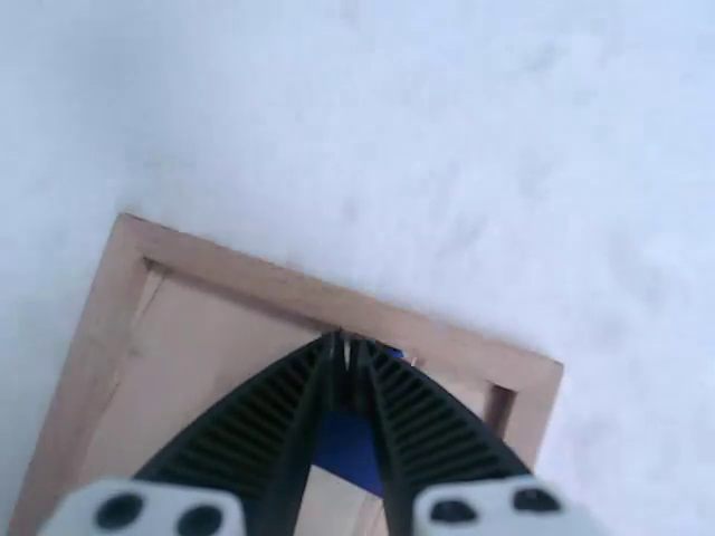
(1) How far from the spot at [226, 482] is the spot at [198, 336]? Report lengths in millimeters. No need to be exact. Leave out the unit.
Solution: 63
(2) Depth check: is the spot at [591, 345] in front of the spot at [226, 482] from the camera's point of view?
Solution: nope
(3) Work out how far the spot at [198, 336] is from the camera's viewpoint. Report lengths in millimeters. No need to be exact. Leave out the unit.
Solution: 138
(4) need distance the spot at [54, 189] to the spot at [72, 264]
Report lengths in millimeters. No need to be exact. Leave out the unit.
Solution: 21
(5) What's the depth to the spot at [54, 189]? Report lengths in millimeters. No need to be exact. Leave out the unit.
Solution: 140
